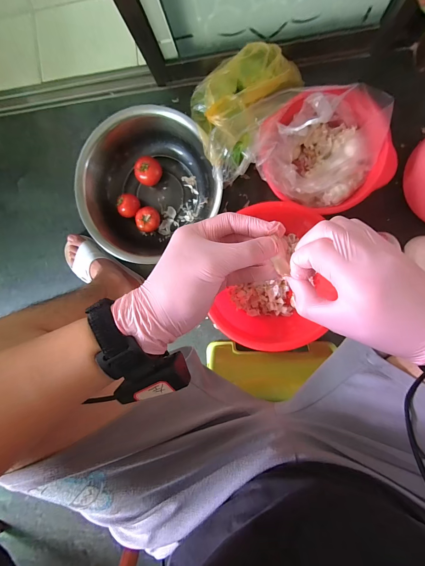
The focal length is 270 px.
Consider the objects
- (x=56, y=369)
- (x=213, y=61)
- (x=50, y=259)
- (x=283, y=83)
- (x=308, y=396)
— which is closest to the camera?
(x=56, y=369)

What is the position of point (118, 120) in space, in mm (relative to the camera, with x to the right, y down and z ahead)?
(-232, -401, 667)

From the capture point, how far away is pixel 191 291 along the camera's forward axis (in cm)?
21.5

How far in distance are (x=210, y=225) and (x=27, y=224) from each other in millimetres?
851

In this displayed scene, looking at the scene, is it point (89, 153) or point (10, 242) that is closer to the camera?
point (89, 153)

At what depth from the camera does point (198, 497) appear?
1.052ft

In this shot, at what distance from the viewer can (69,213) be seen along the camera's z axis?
825mm

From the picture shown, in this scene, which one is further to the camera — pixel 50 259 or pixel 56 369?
pixel 50 259

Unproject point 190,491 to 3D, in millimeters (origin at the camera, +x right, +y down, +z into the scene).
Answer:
(-26, 249, 323)

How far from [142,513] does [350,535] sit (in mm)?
226

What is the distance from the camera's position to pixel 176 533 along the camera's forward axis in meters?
0.31

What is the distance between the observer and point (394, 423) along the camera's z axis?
1.105 feet

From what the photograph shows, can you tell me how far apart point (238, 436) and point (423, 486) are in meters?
0.21

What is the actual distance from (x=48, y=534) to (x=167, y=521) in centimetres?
101.0

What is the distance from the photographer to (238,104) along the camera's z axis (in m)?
0.54

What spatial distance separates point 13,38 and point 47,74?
0.21m

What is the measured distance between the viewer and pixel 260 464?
325 millimetres

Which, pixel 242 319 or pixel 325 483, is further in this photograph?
pixel 242 319

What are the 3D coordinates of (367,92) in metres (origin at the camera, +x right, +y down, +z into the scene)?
(0.308, -0.378, 0.536)

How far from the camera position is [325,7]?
53.7cm

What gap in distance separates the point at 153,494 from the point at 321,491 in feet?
0.62

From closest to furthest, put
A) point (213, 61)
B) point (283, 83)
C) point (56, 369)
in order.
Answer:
point (56, 369) < point (283, 83) < point (213, 61)

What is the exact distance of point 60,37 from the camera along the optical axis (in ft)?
2.65
